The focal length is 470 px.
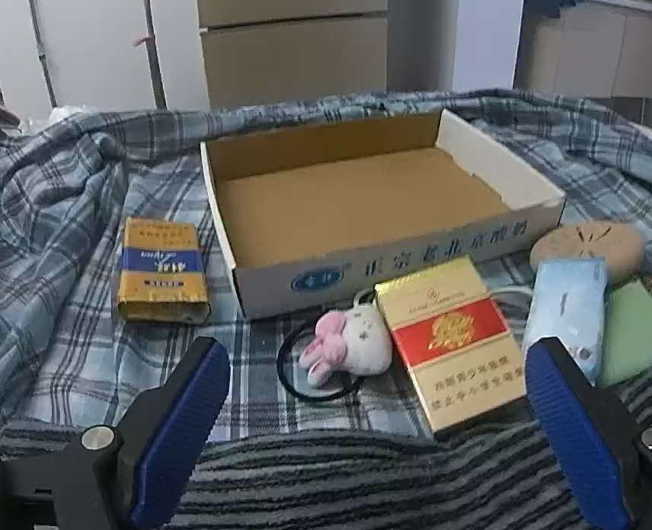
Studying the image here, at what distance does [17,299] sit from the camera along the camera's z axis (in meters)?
0.289

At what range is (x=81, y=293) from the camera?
0.305 metres

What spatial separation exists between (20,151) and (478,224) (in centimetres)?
44.6

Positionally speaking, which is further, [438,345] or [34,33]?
[34,33]

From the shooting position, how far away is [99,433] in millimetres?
75

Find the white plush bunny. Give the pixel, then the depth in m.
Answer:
(352,340), 0.232 m

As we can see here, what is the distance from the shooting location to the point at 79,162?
0.402 meters

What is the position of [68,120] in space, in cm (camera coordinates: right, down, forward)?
(-27.3, -14.1, 41.9)

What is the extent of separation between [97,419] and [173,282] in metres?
0.100

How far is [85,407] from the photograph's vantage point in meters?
0.229

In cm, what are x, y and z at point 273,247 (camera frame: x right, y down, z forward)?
(-3.9, -1.2, 33.9)

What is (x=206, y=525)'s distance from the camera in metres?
0.148

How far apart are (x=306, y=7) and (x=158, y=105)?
593 mm

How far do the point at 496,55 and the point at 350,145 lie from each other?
1.228 metres

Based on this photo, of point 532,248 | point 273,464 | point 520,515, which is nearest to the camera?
point 520,515

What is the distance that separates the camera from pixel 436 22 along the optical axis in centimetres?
142.5

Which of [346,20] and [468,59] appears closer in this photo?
[346,20]

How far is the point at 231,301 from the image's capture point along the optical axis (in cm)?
30.3
